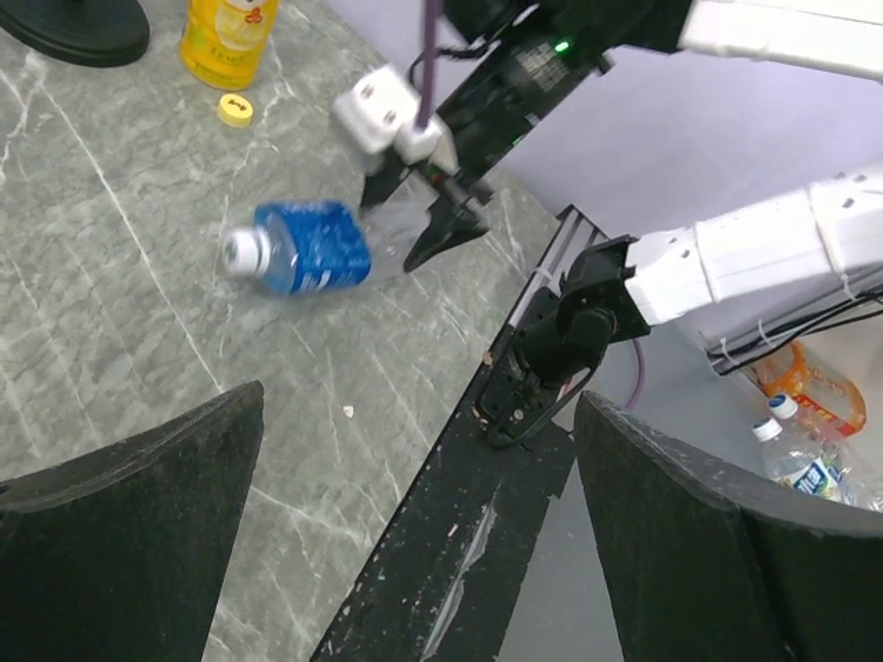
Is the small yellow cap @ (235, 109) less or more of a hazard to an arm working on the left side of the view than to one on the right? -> More.
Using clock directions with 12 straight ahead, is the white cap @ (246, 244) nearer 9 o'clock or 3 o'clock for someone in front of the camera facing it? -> 3 o'clock.
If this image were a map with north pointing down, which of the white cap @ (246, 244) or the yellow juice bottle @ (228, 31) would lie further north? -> The white cap.
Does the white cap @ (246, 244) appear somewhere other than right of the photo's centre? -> Yes.
